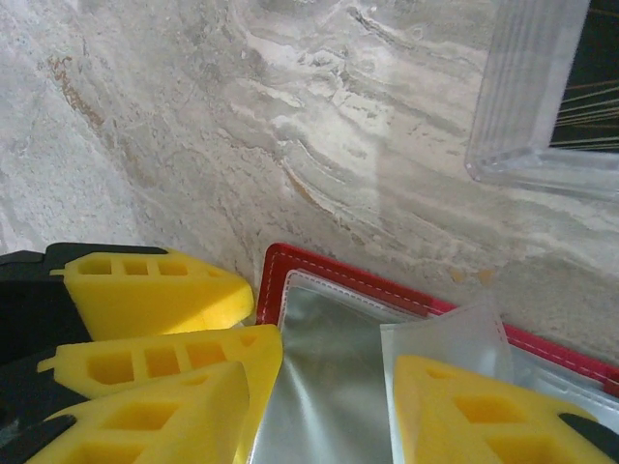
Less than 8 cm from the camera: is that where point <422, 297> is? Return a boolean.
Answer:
False
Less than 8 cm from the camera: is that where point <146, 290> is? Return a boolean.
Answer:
False
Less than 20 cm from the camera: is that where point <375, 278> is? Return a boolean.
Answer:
True
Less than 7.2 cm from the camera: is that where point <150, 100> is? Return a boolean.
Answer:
False
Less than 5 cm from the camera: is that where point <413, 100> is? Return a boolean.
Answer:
False
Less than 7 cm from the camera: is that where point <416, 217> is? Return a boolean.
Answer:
False
